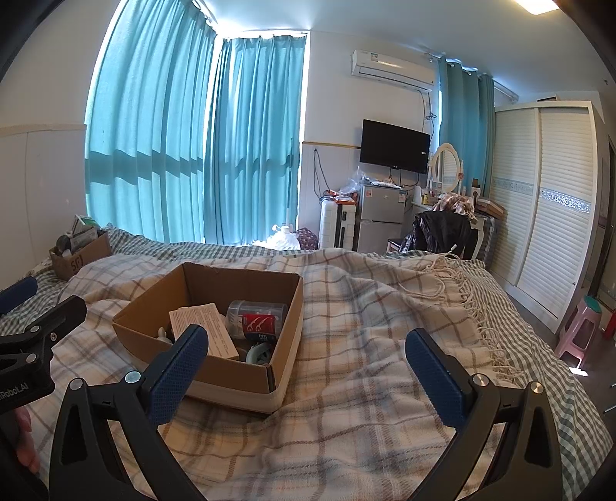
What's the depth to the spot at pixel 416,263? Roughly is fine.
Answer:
Approx. 46 cm.
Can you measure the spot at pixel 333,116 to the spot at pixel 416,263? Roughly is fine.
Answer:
Approx. 204 cm.
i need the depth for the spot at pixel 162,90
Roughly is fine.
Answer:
Approx. 106 cm.
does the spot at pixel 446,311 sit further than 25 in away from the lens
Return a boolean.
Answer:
False
